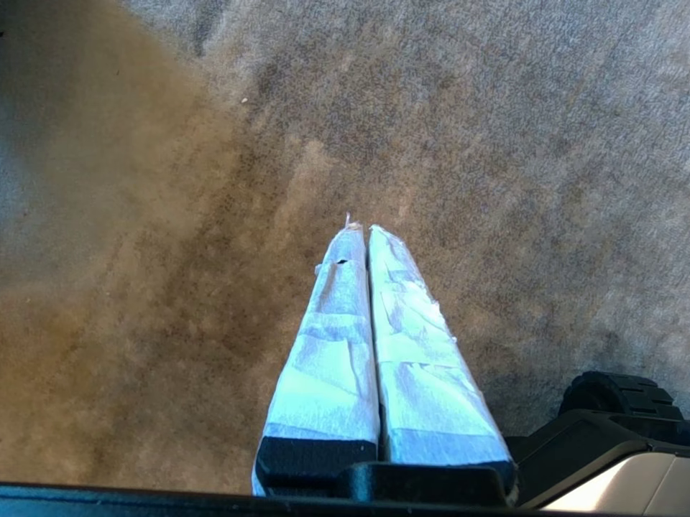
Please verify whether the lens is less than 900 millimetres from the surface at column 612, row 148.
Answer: Yes.
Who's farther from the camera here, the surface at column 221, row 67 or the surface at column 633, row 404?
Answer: surface at column 221, row 67
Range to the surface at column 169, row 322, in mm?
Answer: 544
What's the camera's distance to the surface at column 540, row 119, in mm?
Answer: 559
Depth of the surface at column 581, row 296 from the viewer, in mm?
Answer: 574
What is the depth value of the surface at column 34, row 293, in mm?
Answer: 533
